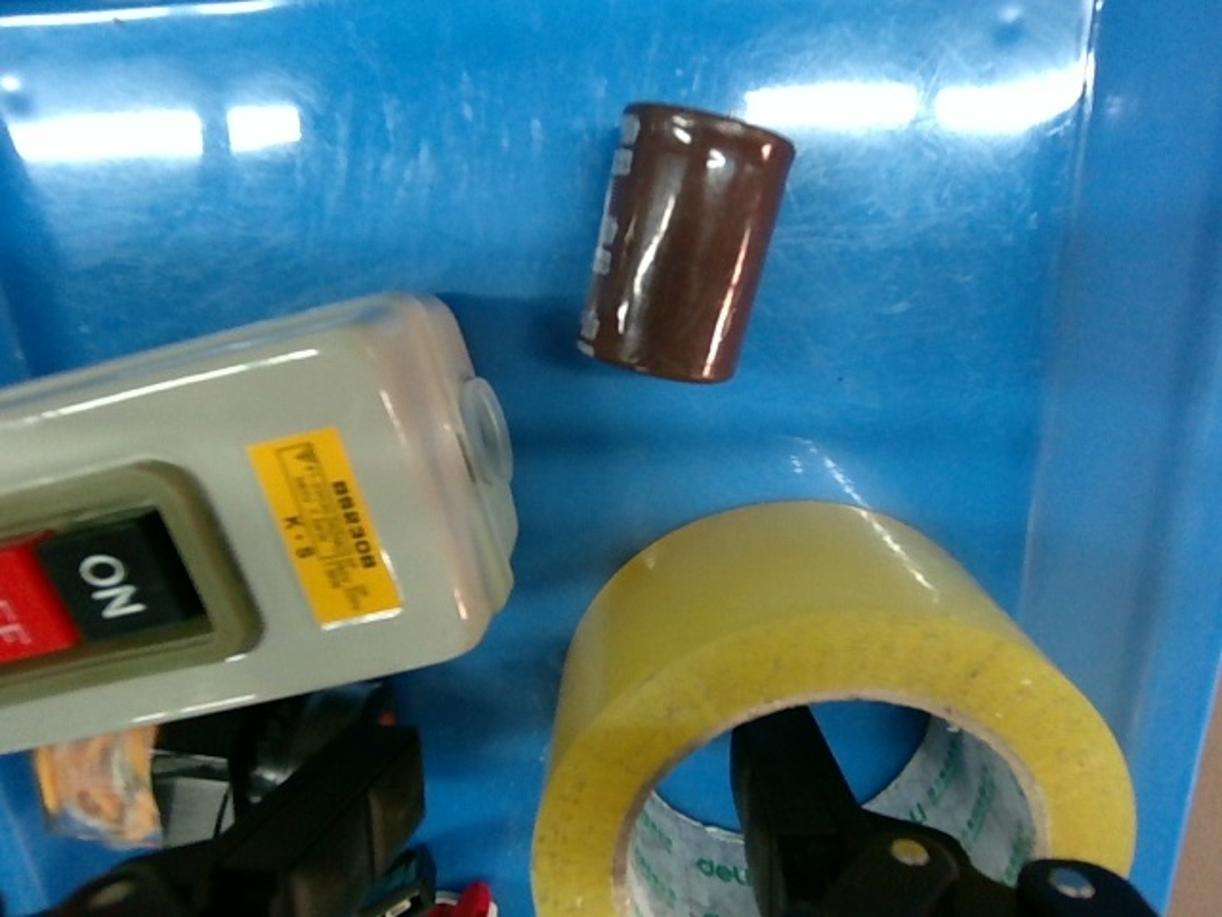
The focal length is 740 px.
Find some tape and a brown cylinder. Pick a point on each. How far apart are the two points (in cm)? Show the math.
Tape: pixel (760, 610), depth ~ 12.1 cm
Brown cylinder: pixel (697, 176), depth ~ 11.6 cm
Offset in the image plane ~ 7.0 cm
Depth offset = 12.1 - 11.6 = 0.5 cm
Straight-line distance = sqrt(offset in the image plane**2 + depth offset**2) = sqrt(7.0**2 + 0.5**2) = 7.0 cm
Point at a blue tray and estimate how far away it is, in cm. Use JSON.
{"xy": [982, 354], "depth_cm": 15.1}
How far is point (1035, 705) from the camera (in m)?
0.120
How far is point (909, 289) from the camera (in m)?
0.146
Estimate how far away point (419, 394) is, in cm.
11.2
